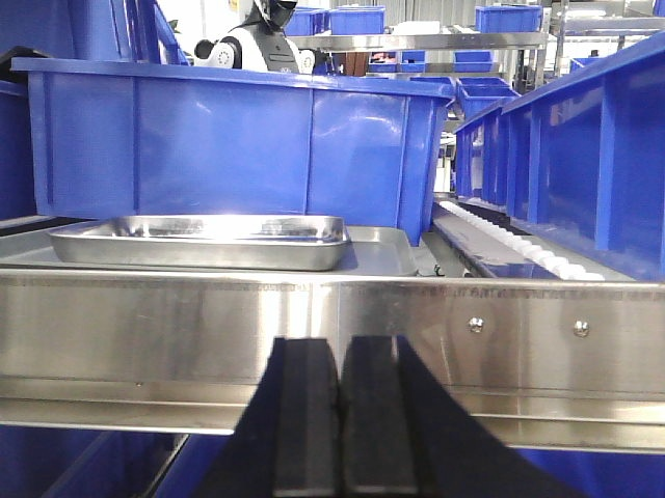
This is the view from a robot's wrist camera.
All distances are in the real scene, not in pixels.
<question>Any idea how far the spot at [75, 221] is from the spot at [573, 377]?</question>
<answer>52.9 cm</answer>
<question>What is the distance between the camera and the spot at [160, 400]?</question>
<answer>29.0 cm</answer>
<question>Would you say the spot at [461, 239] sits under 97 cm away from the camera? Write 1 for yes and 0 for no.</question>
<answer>1</answer>
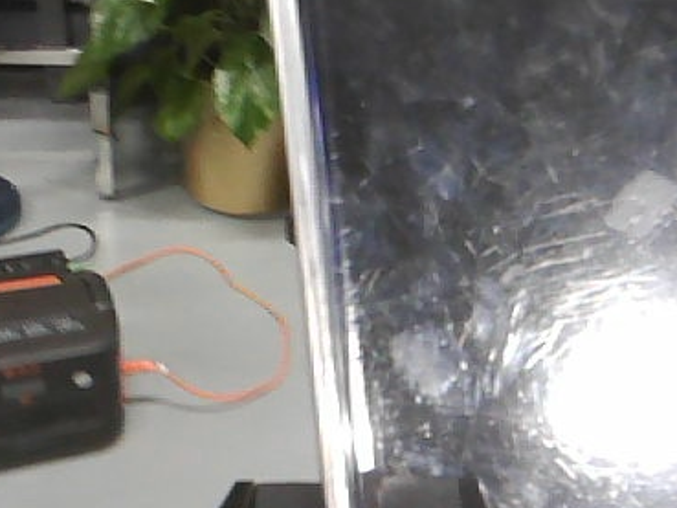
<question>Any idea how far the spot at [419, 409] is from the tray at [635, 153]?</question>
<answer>6.2 cm</answer>
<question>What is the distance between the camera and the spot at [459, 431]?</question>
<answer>15.8 cm</answer>
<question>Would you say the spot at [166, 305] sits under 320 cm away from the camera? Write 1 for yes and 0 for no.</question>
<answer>1</answer>
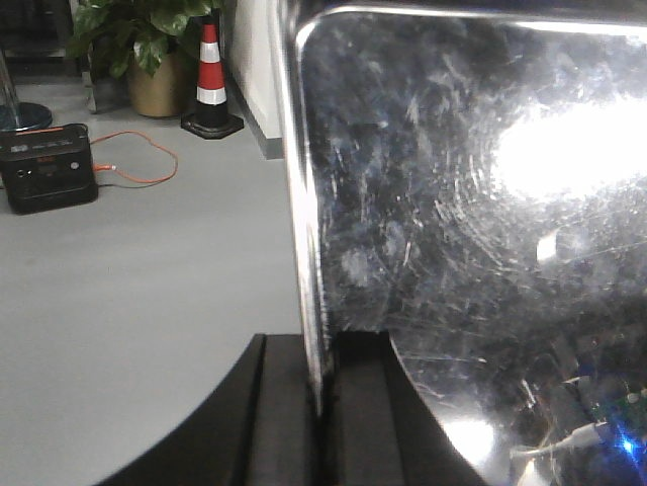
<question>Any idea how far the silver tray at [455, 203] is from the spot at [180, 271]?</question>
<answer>164.6 cm</answer>
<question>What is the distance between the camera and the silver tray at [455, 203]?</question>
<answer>14.4 cm</answer>
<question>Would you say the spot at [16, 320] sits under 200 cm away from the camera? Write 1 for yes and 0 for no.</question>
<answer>1</answer>
